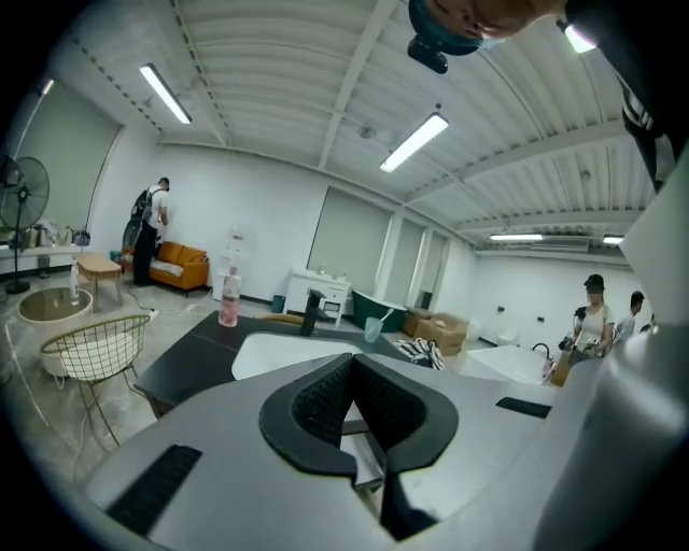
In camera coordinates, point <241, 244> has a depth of 2.33 meters.
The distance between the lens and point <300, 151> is 2.36 meters.
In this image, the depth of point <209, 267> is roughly 2.41 meters.
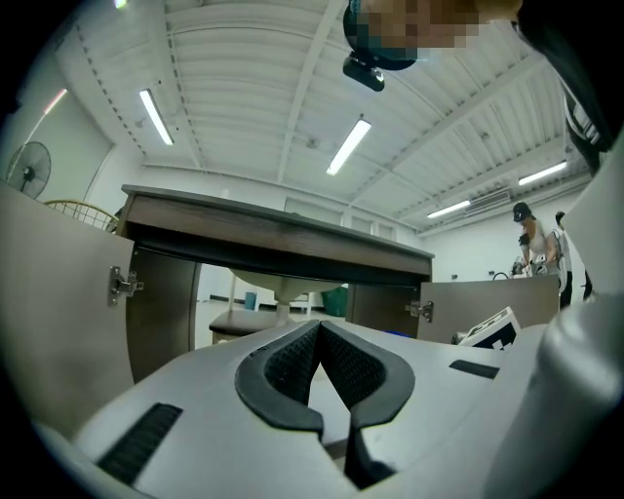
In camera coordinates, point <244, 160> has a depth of 2.67 meters.
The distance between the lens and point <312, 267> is 0.25 meters.
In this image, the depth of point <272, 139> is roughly 2.16 meters.
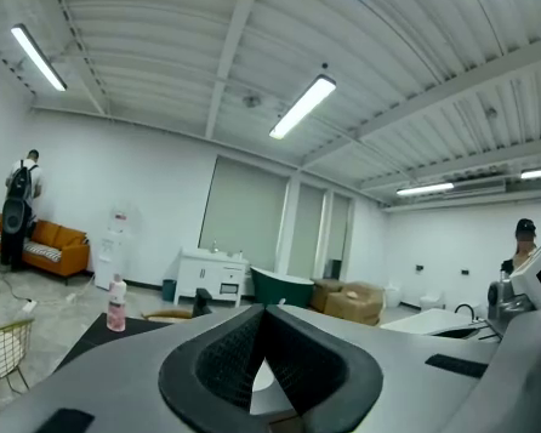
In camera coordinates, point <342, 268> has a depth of 4.01 meters.
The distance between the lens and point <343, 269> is 3.98 meters.
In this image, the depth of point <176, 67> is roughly 1.55 meters.
